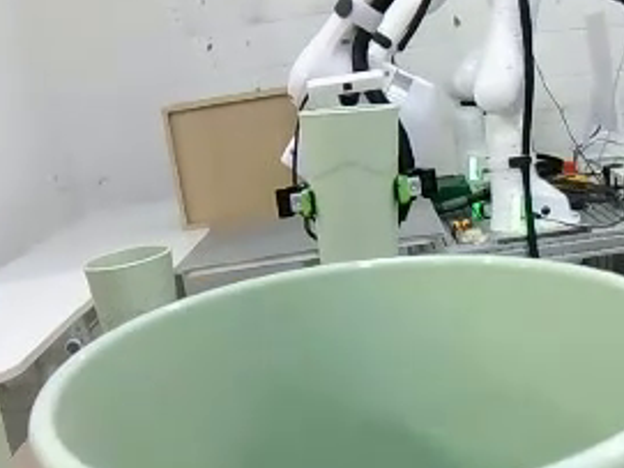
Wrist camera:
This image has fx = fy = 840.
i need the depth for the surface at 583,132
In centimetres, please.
313
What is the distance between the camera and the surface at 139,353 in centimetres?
12
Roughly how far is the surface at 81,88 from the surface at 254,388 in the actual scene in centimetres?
379
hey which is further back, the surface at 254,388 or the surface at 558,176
surface at 558,176
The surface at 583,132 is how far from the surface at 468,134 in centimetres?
46
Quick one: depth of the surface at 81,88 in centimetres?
371
